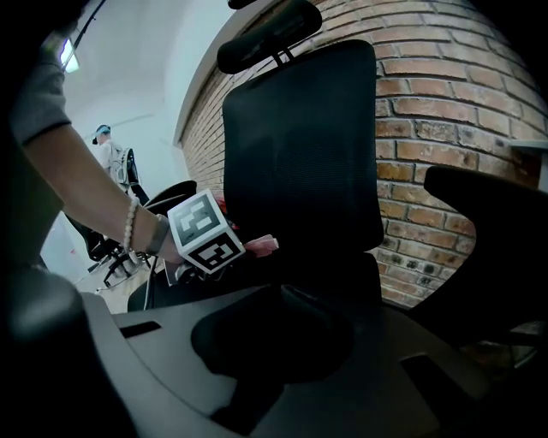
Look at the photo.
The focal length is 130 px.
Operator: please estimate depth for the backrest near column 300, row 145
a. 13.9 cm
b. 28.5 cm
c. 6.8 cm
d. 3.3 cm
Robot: b. 28.5 cm
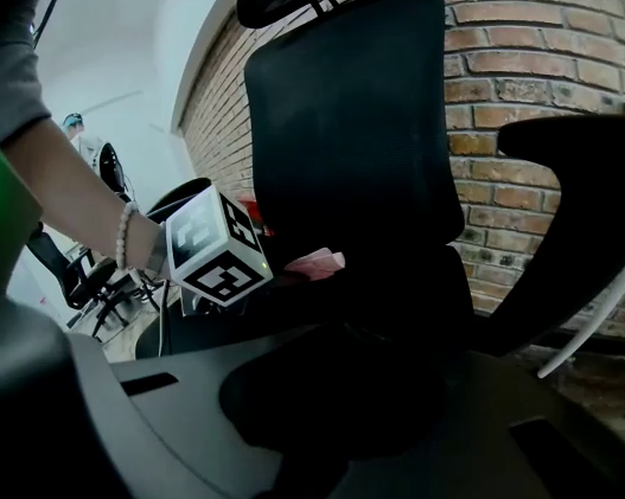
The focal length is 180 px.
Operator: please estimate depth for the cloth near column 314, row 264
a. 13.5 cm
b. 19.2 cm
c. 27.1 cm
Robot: c. 27.1 cm
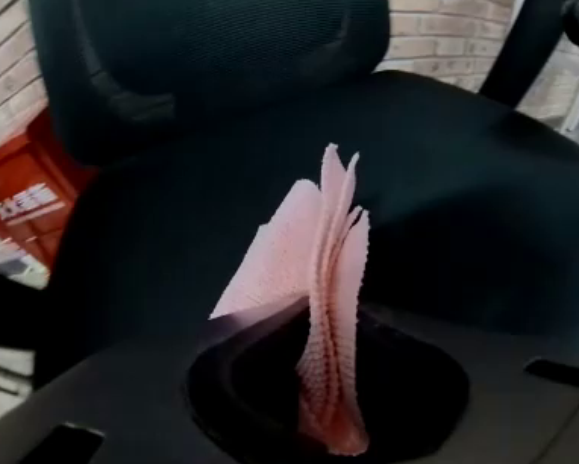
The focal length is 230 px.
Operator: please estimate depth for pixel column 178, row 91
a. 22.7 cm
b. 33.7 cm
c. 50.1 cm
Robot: a. 22.7 cm
